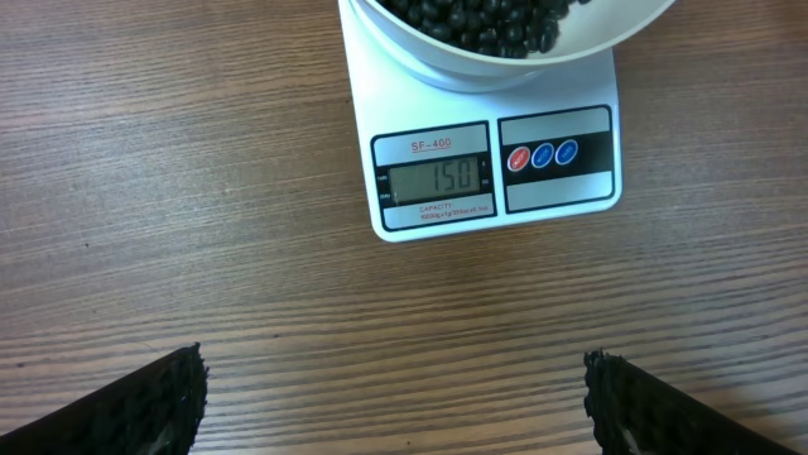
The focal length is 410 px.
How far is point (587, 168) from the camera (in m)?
0.242
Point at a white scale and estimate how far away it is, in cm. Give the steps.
Location: (484, 159)
Edges: (357, 123), (615, 84)
Apparent span = √((615 − 357)² + (123 − 84)²) = 261 px
Physical span ≈ 15.0 cm
Distance from the camera = focal length × physical span ÷ apparent span = 410 × 15.0 ÷ 261 = 23.6 cm
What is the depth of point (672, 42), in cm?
25.9
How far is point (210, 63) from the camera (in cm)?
24.4
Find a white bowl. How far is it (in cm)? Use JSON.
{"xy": [604, 20], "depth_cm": 18.7}
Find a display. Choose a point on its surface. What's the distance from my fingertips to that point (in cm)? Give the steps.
Where the fingertips would meet: at (401, 373), depth ≈ 9.5 cm
Display: at (438, 178), depth ≈ 23.7 cm
Forward = object depth − fingertip depth = 23.7 − 9.5 = 14.2 cm
Right of the fingertips ≈ 2.0 cm
Down from the fingertips ≈ -6.2 cm
Straight-line distance = √(forward² + right² + down²) = √(14.2² + 2.0² + (-6.2)²) = 15.6 cm
